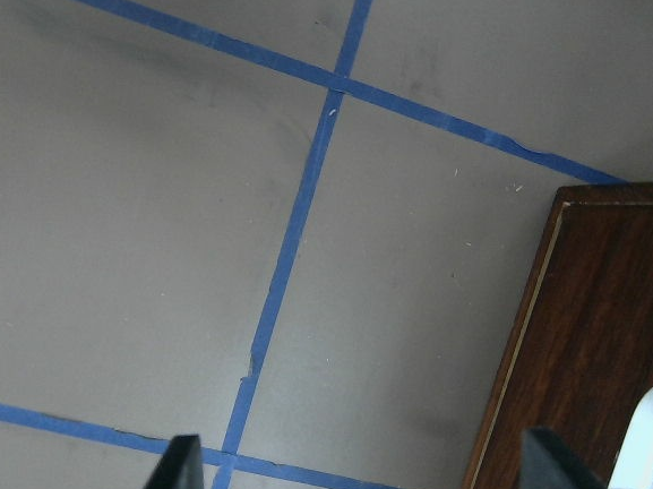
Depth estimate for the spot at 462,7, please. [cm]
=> Roughly 33.0 centimeters.
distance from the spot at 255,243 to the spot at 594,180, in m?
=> Roughly 0.233 meters.
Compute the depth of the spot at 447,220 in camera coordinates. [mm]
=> Roughly 342 millimeters.
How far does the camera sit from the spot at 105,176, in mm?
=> Roughly 303 millimeters.
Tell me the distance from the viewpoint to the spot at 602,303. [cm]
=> Roughly 28.2 centimeters.
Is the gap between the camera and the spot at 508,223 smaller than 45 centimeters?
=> Yes.
